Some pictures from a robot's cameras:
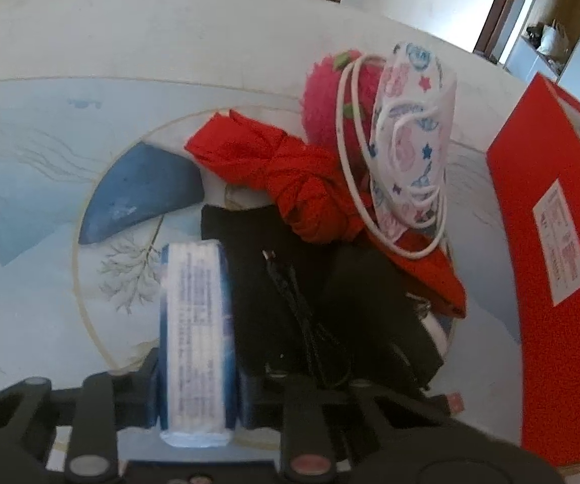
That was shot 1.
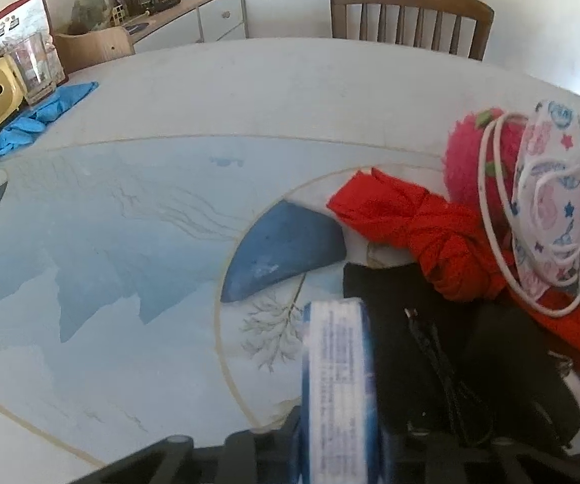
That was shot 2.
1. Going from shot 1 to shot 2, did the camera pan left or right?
left
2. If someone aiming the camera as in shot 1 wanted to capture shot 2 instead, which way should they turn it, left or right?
left
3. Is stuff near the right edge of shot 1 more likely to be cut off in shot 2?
yes
